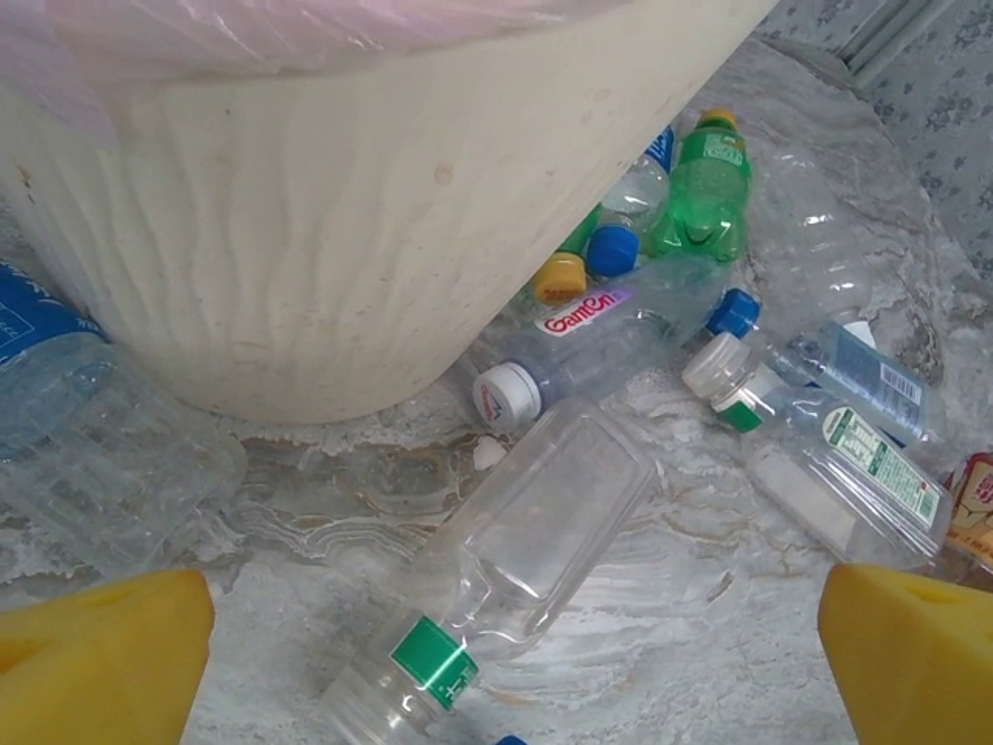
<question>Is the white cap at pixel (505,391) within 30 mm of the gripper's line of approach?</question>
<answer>no</answer>
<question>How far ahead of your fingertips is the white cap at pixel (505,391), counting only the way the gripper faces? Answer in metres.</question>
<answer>0.185 m</answer>
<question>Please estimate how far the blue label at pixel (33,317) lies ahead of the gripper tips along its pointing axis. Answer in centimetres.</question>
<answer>12.1 cm</answer>
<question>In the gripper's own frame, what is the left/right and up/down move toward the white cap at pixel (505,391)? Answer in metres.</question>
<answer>left by 0.003 m, down by 0.059 m</answer>
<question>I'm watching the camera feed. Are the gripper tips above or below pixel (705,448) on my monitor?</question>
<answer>below</answer>
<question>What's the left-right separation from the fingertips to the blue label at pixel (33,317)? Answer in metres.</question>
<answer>left by 0.162 m</answer>
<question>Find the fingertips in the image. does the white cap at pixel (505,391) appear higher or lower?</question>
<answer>higher</answer>
